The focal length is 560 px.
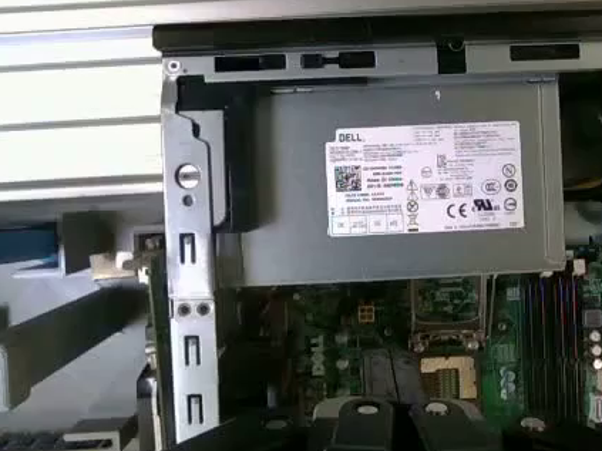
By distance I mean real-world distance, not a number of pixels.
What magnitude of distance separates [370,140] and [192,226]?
0.248 feet

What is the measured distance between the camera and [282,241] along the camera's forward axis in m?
0.224

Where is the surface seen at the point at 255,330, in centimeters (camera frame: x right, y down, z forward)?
(-2.5, 5.9, 32.4)

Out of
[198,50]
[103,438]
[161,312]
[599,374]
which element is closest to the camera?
[198,50]

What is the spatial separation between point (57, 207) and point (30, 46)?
110 mm

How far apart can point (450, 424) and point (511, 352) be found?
0.919 feet

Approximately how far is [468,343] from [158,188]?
0.754 feet

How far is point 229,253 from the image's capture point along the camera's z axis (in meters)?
0.226

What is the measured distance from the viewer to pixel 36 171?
39.3cm

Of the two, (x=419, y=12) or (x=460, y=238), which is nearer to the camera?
(x=460, y=238)

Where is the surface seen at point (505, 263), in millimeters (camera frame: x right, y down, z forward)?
(82, 15, 219)

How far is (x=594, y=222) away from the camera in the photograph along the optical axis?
36.3cm

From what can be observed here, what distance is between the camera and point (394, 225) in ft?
0.725

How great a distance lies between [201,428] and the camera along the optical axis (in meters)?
0.216

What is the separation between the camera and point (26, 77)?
0.389 metres

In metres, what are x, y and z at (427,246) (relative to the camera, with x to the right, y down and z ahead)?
(0.050, 0.008, 0.221)

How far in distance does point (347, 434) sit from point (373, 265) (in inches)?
4.83

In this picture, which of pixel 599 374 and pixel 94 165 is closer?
pixel 599 374

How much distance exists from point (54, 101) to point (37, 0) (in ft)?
0.227

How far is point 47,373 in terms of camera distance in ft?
0.959

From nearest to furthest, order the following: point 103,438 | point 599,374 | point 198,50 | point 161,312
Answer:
point 198,50
point 161,312
point 599,374
point 103,438

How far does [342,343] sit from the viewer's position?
14.44 inches

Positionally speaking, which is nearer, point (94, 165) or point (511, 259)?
point (511, 259)
